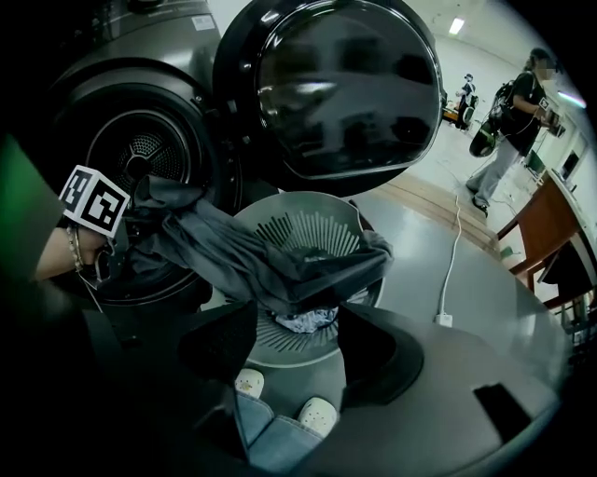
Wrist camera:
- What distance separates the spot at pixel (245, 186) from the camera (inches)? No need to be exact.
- approx. 13 in
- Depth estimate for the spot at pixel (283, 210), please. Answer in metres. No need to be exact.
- approx. 0.36 m
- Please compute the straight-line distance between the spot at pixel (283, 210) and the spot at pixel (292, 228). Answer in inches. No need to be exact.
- approx. 3 in
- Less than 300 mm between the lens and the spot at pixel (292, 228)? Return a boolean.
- false
